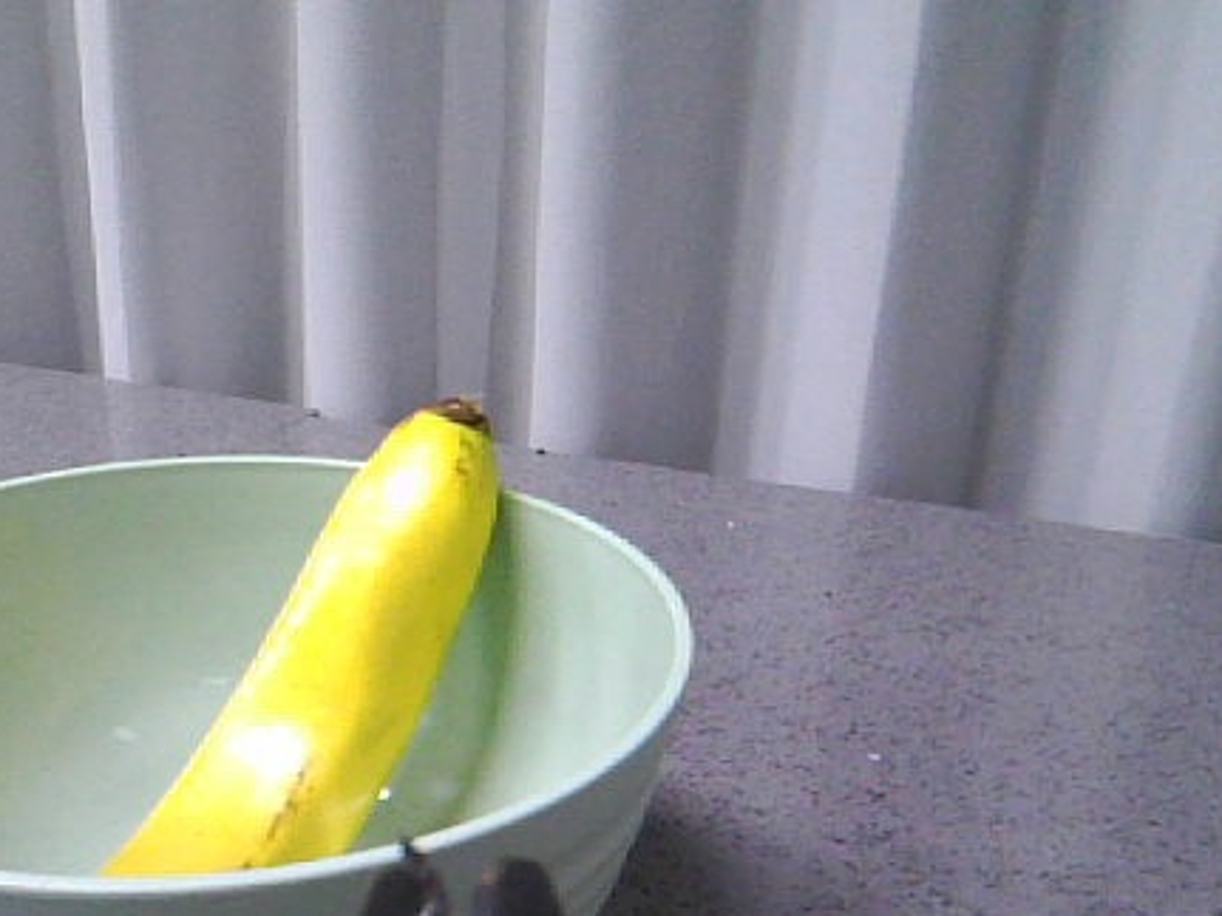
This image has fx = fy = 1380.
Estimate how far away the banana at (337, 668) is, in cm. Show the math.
Actual size ≈ 4.2 cm
Edges: (271, 627), (419, 721)
Size in pixels = √((419 − 271)² + (721 − 627)²) = 175 px
Depth = focal length × actual size / size in pixels = 1380 × 4.2 / 175 = 33.1 cm
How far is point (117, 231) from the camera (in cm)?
75.9
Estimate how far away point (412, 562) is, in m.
0.331
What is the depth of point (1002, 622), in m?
0.521
